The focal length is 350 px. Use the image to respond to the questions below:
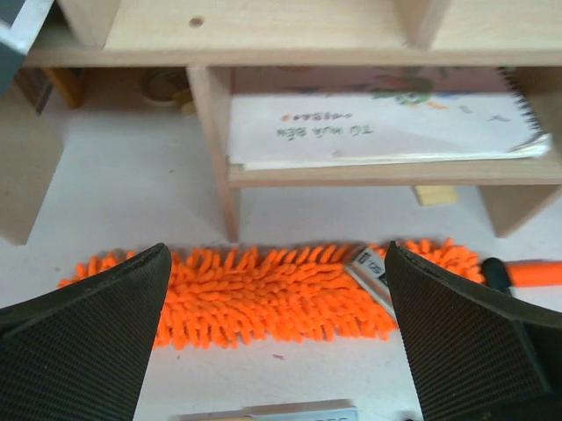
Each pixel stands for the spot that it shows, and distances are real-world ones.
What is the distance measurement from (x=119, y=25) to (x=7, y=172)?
0.274 meters

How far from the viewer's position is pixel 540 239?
0.413 m

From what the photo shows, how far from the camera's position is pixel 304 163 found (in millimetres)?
300

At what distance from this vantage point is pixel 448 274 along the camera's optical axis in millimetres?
106

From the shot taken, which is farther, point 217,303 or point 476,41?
point 217,303

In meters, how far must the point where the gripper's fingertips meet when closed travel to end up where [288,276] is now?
0.205

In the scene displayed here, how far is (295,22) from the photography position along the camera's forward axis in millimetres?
206

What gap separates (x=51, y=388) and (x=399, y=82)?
14.13 inches

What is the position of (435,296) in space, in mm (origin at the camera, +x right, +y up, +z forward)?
(46, -25, 101)

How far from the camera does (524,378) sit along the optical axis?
0.213ft

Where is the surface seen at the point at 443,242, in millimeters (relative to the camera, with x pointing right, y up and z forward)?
(193, -39, 409)

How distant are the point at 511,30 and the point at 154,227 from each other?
0.381 m

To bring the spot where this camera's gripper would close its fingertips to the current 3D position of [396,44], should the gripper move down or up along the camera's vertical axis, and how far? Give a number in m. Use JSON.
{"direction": "up", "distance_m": 0.113}

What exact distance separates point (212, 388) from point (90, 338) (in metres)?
0.277

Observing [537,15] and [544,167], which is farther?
[544,167]

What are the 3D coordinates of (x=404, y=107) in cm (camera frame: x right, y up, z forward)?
(11.6, 9.7, 32.4)

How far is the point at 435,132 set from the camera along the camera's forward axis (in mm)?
309

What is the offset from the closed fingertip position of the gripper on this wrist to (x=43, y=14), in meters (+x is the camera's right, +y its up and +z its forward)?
(-0.109, 0.109, 0.009)

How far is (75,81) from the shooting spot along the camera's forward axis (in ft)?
1.676

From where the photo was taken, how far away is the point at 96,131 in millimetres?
493

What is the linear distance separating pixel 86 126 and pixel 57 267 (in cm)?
22.0

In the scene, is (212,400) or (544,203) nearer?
(212,400)

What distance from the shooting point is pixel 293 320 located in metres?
0.331

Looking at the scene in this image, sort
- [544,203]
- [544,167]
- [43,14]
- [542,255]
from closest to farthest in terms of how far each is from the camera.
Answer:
[43,14] → [544,167] → [544,203] → [542,255]

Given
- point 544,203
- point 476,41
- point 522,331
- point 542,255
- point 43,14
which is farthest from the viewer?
point 542,255

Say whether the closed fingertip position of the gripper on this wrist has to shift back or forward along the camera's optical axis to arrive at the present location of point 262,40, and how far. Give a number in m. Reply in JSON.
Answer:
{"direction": "forward", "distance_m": 0.047}

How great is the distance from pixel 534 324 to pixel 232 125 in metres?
0.284
